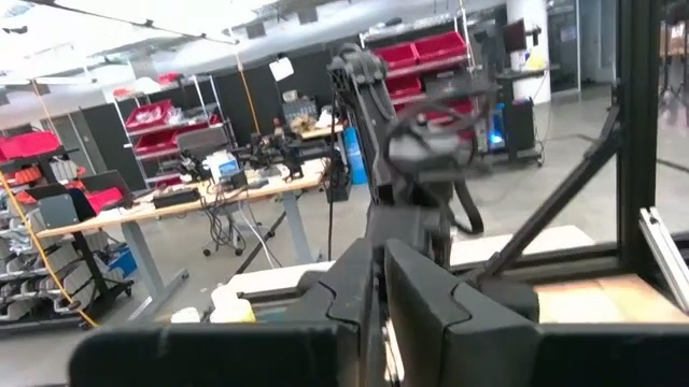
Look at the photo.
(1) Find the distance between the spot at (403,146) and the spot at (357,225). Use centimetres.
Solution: 290.4 cm
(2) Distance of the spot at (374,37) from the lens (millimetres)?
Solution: 4338 mm
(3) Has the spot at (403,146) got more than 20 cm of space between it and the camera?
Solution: yep
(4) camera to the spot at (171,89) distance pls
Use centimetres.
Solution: 457.3 cm
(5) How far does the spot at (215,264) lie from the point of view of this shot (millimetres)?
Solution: 3068 mm
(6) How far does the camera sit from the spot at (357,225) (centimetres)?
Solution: 319.2 cm
